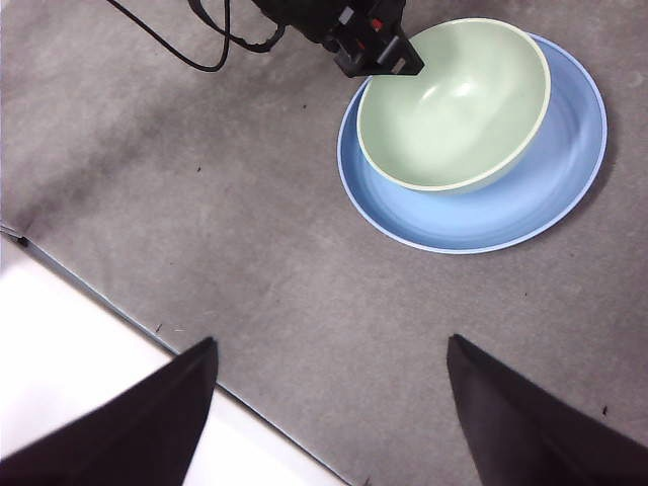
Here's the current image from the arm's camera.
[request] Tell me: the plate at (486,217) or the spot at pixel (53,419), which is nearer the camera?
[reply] The plate at (486,217) is nearer the lens.
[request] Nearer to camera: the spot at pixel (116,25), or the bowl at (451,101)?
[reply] Pretty sure it's the bowl at (451,101).
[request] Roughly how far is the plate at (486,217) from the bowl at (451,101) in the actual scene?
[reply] roughly 10.4 cm
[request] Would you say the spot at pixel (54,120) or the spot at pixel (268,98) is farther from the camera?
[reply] That's the spot at pixel (54,120).
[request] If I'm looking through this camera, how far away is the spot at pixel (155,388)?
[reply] I'd say 9.3 cm.
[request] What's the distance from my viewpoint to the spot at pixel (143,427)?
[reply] About 8.3 cm from the camera.
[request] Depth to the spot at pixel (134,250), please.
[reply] The depth is 44.6 cm.
